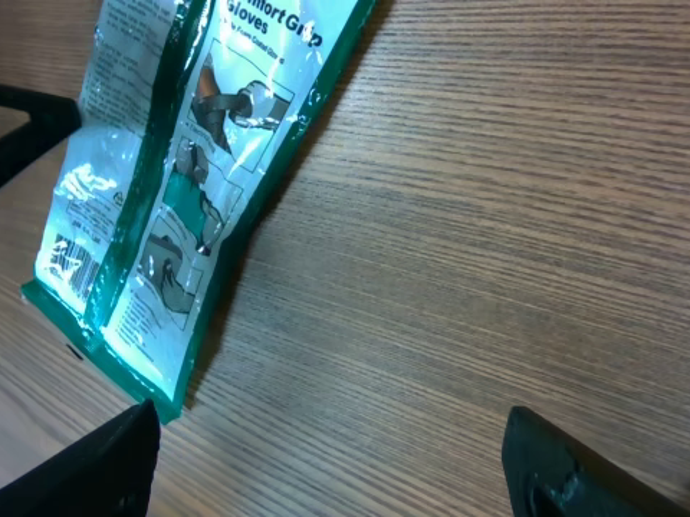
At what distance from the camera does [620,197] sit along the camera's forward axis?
0.15 m

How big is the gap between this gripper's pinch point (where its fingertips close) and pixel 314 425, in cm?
14.8

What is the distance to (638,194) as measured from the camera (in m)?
0.15

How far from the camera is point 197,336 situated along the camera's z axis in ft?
0.79

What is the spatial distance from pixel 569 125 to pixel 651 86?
2.4 cm

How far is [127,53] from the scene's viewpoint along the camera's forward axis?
0.23m

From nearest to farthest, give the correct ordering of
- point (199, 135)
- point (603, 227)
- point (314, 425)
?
point (603, 227), point (199, 135), point (314, 425)

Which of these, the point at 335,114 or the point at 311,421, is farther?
the point at 311,421

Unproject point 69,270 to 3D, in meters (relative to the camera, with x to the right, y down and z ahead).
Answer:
(-0.169, 0.007, 0.279)

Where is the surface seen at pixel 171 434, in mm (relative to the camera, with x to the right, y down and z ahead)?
(-109, 111, 289)

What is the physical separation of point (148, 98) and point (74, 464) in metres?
0.20

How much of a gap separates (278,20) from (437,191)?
0.307ft

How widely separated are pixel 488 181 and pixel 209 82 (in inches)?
5.05

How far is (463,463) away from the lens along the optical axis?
0.20 meters

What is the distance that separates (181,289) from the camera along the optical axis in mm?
234

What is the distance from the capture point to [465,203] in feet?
0.58

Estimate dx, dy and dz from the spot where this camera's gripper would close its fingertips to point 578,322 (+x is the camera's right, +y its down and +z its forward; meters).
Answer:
(0.086, -0.012, 0.074)

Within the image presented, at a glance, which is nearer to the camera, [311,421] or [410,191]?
[410,191]

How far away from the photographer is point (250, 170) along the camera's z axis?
20.0 centimetres

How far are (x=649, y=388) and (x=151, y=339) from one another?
233 millimetres

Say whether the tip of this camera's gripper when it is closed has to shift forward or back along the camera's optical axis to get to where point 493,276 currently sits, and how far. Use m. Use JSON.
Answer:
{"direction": "forward", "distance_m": 0.084}

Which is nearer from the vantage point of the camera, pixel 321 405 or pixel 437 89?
pixel 437 89

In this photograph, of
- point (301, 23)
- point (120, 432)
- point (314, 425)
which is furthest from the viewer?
point (314, 425)

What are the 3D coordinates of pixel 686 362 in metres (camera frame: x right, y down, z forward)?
(0.112, 0.034, 0.156)

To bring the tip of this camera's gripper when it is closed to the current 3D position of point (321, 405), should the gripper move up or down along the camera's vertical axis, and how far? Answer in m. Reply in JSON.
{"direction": "down", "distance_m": 0.038}

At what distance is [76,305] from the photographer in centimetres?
28.3

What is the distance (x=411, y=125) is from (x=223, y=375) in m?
0.17
